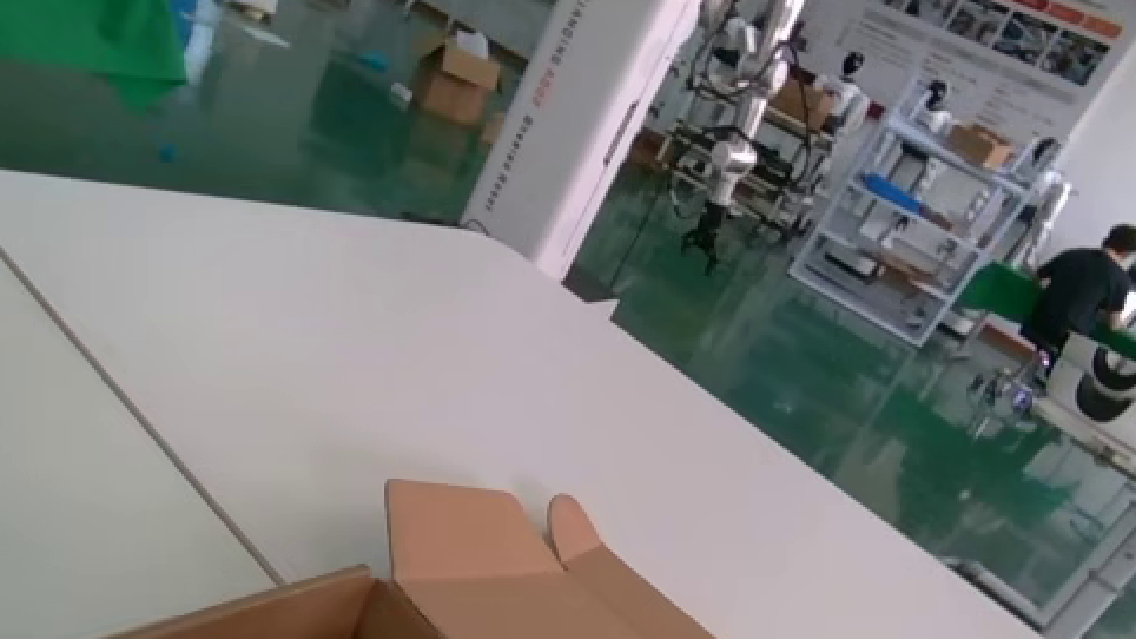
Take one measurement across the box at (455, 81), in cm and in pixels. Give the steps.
Real size ≈ 48.2 cm
Opposite edges: (421, 67), (490, 96)
Apparent size = √((490 − 421)² + (96 − 67)²) = 75 px
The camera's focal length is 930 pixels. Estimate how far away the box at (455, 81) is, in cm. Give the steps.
Depth = focal length × real size ÷ apparent size = 930 × 48.2 ÷ 75 = 597.7 cm
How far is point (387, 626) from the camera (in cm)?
36.0
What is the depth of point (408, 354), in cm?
68.2
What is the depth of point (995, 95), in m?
5.832
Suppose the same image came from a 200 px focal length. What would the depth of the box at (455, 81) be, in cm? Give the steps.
Depth = focal length × real size ÷ apparent size = 200 × 48.2 ÷ 75 = 128.5 cm
